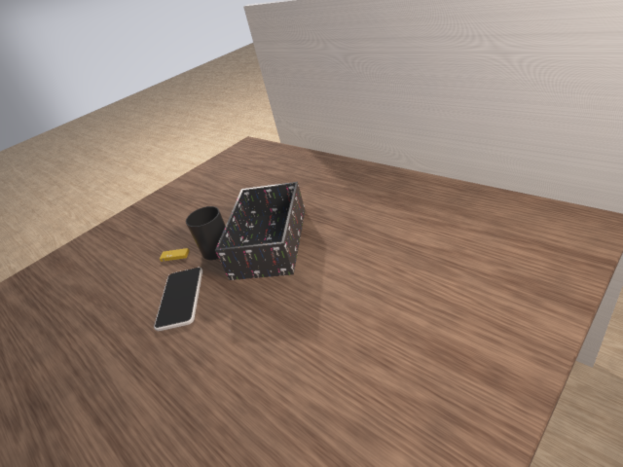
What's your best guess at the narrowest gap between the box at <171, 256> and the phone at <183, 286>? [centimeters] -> Around 5 cm.
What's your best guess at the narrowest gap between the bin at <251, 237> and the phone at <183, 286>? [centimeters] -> Around 6 cm.
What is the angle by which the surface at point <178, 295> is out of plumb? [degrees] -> Around 90°.
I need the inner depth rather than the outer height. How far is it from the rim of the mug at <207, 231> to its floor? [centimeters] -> Around 9 cm.
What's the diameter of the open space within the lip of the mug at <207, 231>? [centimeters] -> Around 7 cm.
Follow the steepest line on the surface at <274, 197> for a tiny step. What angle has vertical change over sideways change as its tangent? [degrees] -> Around 90°.
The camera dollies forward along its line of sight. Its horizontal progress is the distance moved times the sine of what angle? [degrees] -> Around 54°.
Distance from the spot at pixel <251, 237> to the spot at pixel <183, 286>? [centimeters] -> Around 18 cm.
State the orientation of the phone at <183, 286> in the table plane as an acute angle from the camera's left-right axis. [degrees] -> Around 84°.
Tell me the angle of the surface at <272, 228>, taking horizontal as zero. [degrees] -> Around 0°.
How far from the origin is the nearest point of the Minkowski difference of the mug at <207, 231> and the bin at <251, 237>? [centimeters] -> Around 2 cm.
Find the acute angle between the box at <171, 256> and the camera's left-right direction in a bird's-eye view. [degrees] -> Around 2°.
